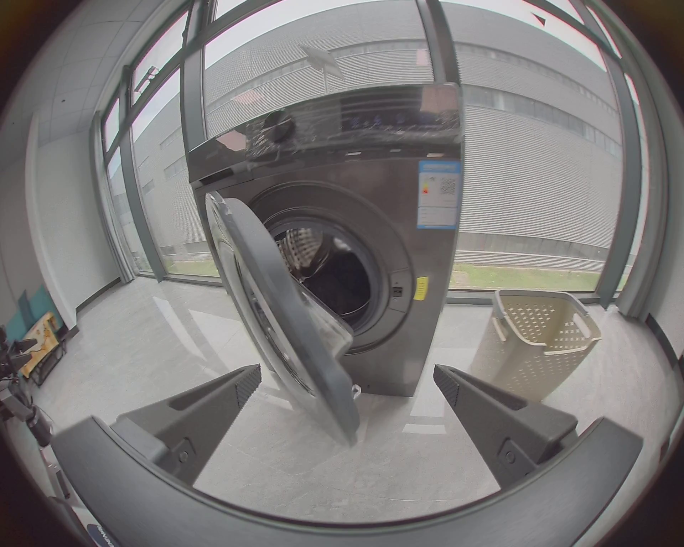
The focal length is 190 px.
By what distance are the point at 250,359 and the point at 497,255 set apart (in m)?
1.379

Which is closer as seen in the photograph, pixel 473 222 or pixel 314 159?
pixel 314 159

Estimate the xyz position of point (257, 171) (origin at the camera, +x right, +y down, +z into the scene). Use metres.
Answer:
(-0.160, -0.194, 0.305)

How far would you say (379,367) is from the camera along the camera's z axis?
19.56 inches

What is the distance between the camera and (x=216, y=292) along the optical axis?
1383 mm

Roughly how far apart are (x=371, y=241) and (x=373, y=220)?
0.137ft

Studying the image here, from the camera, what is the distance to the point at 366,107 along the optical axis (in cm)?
21.9

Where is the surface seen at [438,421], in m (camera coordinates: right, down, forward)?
(0.318, 0.490, 0.466)

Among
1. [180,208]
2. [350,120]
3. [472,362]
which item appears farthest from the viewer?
[180,208]

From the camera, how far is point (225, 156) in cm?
30.1

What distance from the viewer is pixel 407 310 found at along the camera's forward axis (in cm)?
38.2

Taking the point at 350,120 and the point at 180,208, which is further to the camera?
the point at 180,208

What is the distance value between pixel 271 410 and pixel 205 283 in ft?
4.810

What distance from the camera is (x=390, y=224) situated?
0.305m

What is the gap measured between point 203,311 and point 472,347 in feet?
5.487

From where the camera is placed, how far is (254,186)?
325 mm

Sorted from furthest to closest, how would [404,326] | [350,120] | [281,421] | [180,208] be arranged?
[180,208] → [281,421] → [404,326] → [350,120]

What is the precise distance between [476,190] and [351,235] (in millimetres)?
778

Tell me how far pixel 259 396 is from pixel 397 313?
634 mm

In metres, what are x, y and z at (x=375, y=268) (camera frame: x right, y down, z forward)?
(0.065, -0.009, 0.359)

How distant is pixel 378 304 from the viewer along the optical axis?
0.396 meters

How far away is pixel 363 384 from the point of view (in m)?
0.564

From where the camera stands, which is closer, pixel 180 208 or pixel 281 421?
pixel 281 421
